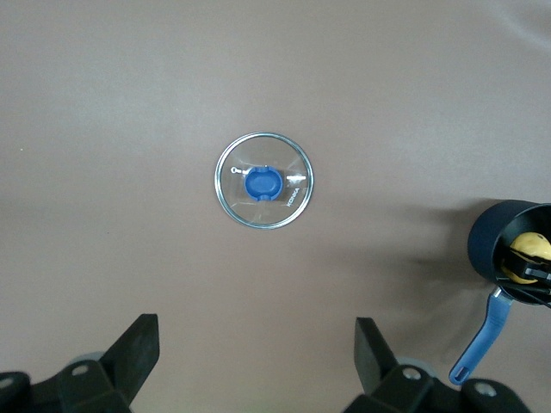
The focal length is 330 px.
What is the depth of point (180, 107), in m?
0.573
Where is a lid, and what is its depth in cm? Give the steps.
Position in the image: (288, 194)
Opposite edges: (213, 181), (313, 181)
Apparent size = 313 - 213 = 100 px
Actual size ≈ 17.7 cm
Depth = focal length * actual size / apparent size = 330 * 17.7 / 100 = 58.4 cm
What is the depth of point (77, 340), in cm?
64.1
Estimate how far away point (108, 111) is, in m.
0.573
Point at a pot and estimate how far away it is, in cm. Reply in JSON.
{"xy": [495, 242], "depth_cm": 53.2}
